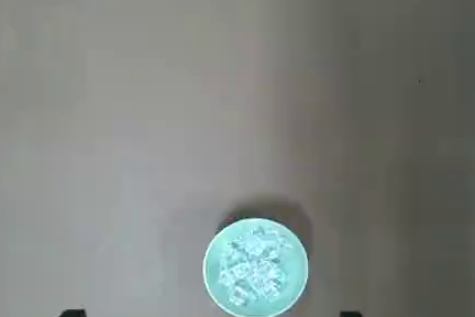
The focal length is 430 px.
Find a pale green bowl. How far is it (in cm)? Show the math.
Location: (294, 260)
Endpoints: (203, 269), (307, 269)
Size in the image = 307 - 203 = 104 px
Actual size ≈ 13.5 cm
Depth = focal length × actual size / size in the image = 430 × 13.5 / 104 = 55.8 cm
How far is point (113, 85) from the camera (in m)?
0.573
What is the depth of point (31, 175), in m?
0.586
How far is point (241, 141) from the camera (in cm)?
58.4
